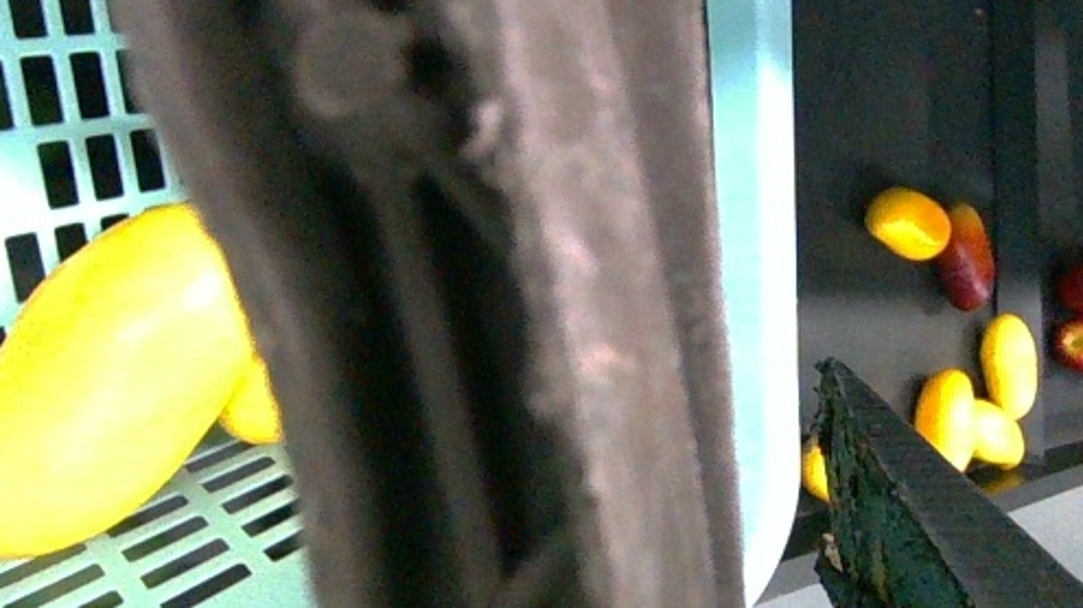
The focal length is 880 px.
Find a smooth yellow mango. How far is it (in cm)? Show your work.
Location: (90, 392)
Endpoints: (9, 332), (183, 461)
Apparent size = sqrt((183 - 9)**2 + (461 - 332)**2) = 217 px
Actual size ~ 5.8 cm
Distance = focal length * actual size / apparent size = 880 * 5.8 / 217 = 23.5 cm
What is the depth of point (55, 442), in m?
0.228
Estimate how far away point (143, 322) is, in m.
0.238
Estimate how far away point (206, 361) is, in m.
0.250
